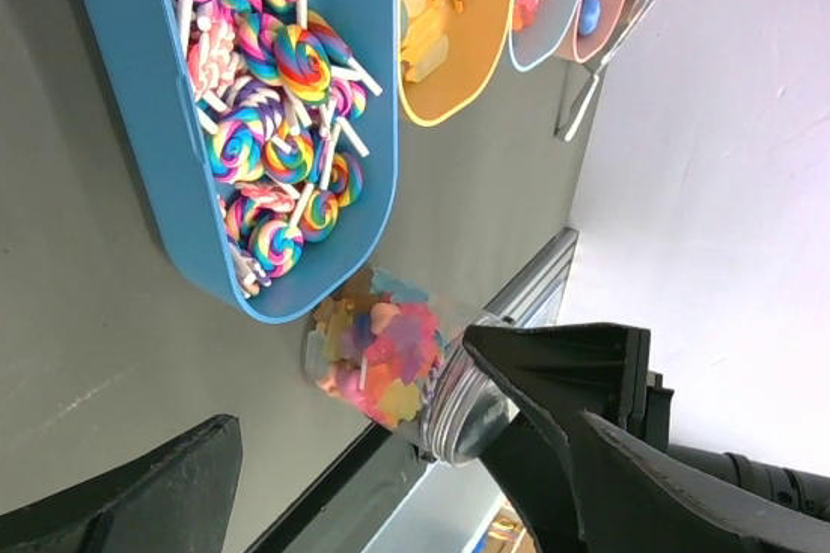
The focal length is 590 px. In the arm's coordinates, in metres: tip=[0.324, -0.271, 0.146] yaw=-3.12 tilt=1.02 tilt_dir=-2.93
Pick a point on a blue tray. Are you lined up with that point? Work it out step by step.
Blue tray: pixel (136, 27)
Spot straight below the gripper: (87, 279)
Offset right in the picture ≈ 0.022 m
Offset up in the picture ≈ 0.078 m
Picture right, in the arm's axes = (cos(yaw), sin(yaw)) = (cos(-3.12), sin(-3.12)) = (-1.000, -0.022)
Picture up, in the arm's axes = (-sin(yaw), cos(yaw)) = (0.022, -1.000)
Move = offset right × picture right + offset up × picture up = 0.022 × (-1.000, -0.022) + 0.078 × (0.022, -1.000) = (-0.020, -0.078) m
Target = tip + move = (0.324, -0.271) + (-0.020, -0.078) = (0.304, -0.349) m
Distance to move = √((-0.020)² + (-0.078)²) = 0.081 m
Lined up (within 0.02 m)? 0.081 ≥ 0.02, so no
